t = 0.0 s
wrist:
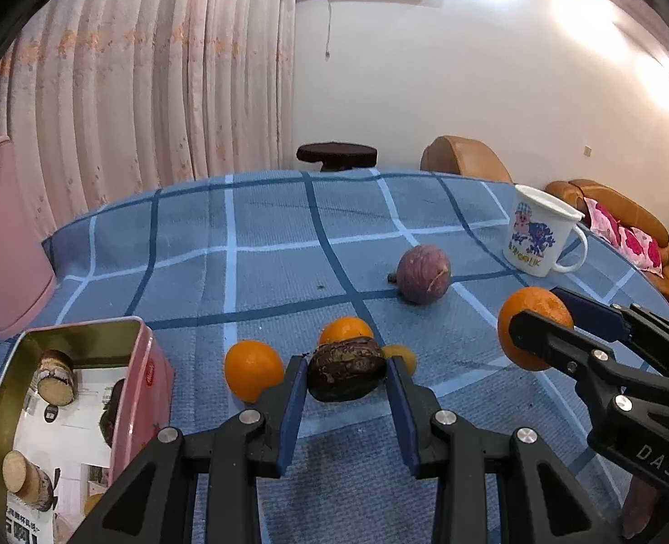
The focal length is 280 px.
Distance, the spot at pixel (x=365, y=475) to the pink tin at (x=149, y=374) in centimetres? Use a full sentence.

The direct distance between the spot at pixel (x=365, y=475) and the pink tin at (x=149, y=374) works out to 13.2 cm.

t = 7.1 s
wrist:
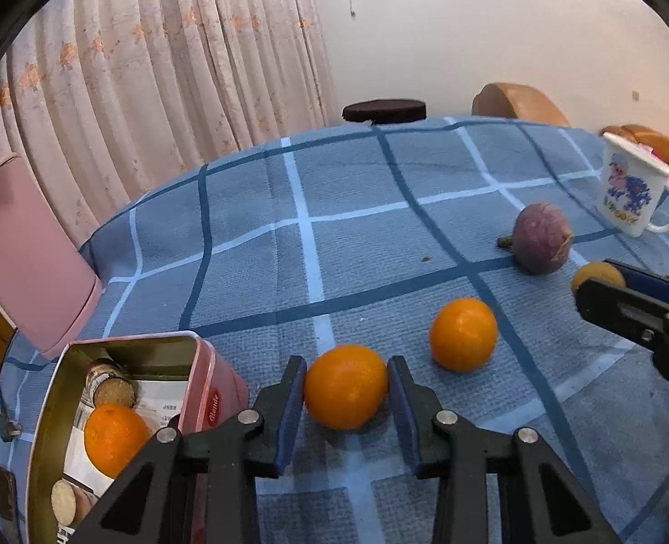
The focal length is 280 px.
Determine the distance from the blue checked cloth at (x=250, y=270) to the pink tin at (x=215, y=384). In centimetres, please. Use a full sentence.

The 3D distance between the blue checked cloth at (x=250, y=270) and the pink tin at (x=215, y=384) comes to 12.6 cm.

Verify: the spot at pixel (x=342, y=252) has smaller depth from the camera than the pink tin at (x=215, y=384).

No.

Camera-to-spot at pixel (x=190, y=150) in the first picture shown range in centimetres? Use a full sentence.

Along the camera's viewing axis, the spot at pixel (x=190, y=150) in the first picture shown is 118.6 cm out.

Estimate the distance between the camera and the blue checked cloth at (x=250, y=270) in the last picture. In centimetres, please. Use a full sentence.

The blue checked cloth at (x=250, y=270) in the last picture lies at roughly 22.3 cm from the camera.

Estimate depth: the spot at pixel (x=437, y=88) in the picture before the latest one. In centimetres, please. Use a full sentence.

The spot at pixel (x=437, y=88) in the picture before the latest one is at a depth of 191.1 cm.

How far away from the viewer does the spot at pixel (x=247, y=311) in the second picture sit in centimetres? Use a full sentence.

From the lens, the spot at pixel (x=247, y=311) in the second picture is about 18.9 cm away.

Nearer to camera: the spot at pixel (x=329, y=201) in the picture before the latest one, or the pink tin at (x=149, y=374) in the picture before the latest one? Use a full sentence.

Between the spot at pixel (x=329, y=201) in the picture before the latest one and the pink tin at (x=149, y=374) in the picture before the latest one, the one closer to the camera is the pink tin at (x=149, y=374) in the picture before the latest one.

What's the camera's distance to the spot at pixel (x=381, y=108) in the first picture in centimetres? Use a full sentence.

The depth of the spot at pixel (x=381, y=108) in the first picture is 213.4 cm.

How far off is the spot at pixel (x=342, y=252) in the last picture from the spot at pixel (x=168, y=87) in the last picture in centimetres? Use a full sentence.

The direct distance between the spot at pixel (x=168, y=87) in the last picture and the spot at pixel (x=342, y=252) in the last picture works out to 120.3 cm.

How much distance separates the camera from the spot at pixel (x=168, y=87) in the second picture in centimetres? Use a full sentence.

The spot at pixel (x=168, y=87) in the second picture sits 81.8 cm from the camera.

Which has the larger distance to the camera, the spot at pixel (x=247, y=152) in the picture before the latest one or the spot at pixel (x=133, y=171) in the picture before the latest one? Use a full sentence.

Of the spot at pixel (x=247, y=152) in the picture before the latest one and the spot at pixel (x=133, y=171) in the picture before the latest one, the more distant from the viewpoint is the spot at pixel (x=247, y=152) in the picture before the latest one.

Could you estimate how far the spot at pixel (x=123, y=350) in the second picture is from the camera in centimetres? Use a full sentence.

The camera's distance to the spot at pixel (x=123, y=350) in the second picture comes out to 13.3 cm.

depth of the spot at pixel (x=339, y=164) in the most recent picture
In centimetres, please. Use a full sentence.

The scene depth at the spot at pixel (x=339, y=164) in the most recent picture is 28.3 cm.

